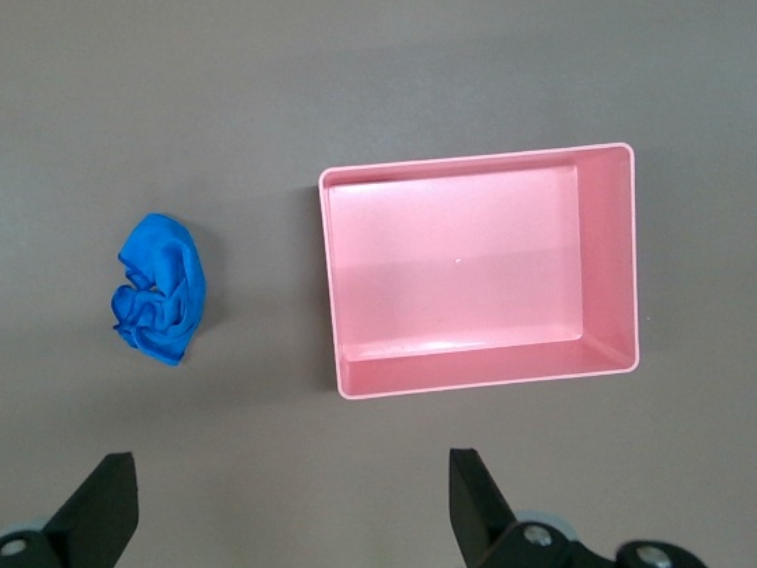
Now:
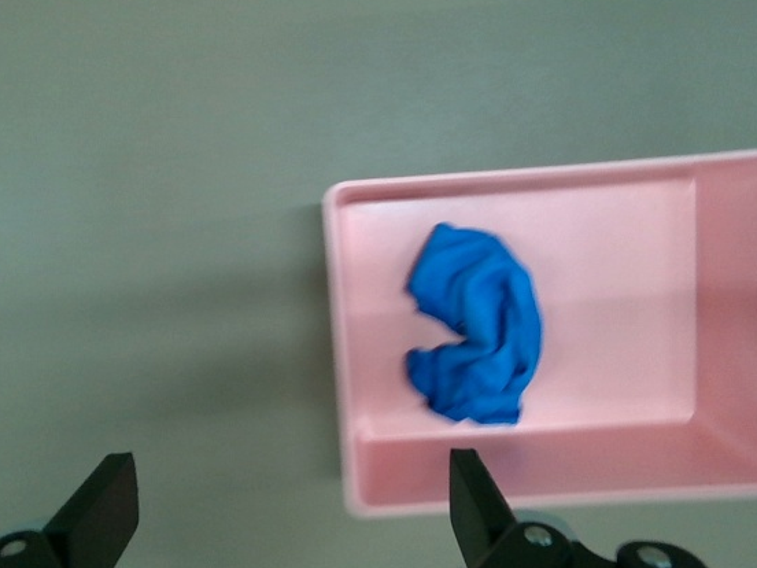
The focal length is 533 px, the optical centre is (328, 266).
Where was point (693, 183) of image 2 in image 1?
[575, 167]
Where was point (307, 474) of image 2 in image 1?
[307, 389]
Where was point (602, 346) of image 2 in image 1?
[518, 286]
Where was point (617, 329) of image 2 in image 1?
[528, 274]
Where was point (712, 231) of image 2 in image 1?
[588, 201]
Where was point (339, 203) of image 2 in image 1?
[326, 185]
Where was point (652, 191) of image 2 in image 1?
[548, 174]
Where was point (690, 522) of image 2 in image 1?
[584, 413]
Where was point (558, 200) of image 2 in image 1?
[483, 182]
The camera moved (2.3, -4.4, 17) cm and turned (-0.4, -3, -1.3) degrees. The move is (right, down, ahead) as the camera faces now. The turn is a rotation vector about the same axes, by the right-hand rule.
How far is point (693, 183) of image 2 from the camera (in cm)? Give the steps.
Same point in image 1: (575, 167)
Lens distortion: small
Corrected for the turn = (575, 167) rotated by (0.4, 3, 1.3) degrees = (612, 167)
Shift in x = 612 - 693 = -81 px
Pixels from centre = 612 - 328 = 284 px
Depth = (focal length * move right - pixels from centre * move ahead) / shift = (533 * 2.3 - 284 * 17) / (-81) = (1225.9 - 4828) / (-81) = -3602.1 / (-81) = 44.5 cm
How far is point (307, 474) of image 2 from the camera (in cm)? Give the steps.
Same point in image 1: (307, 389)
Lens distortion: small
Corrected for the turn = (307, 389) rotated by (0.4, 3, 1.3) degrees = (332, 385)
Shift in y = 385 - 474 = -89 px
Pixels from centre = 385 - 266 = 119 px
Depth = (focal length * move down - pixels from centre * move ahead) / shift = (533 * (-4.4) - 119 * 17) / (-89) = (-2345.2 - 2023) / (-89) = -4368.2 / (-89) = 49.1 cm
